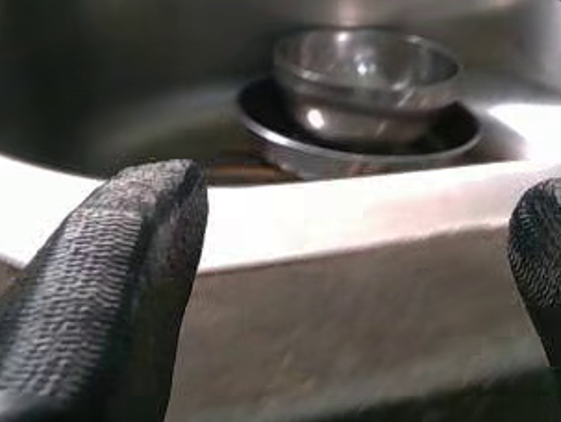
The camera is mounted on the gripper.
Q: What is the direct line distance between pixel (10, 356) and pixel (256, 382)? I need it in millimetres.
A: 63 mm
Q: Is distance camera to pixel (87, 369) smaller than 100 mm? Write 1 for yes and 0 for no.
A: 1
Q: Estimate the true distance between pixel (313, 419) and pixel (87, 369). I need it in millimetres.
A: approx 62 mm
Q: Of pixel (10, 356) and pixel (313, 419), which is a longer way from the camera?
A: That would be pixel (313, 419).
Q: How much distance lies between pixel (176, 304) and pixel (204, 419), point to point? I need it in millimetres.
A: Somewhere around 33 mm.
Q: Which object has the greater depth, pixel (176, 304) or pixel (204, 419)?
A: It's pixel (204, 419).
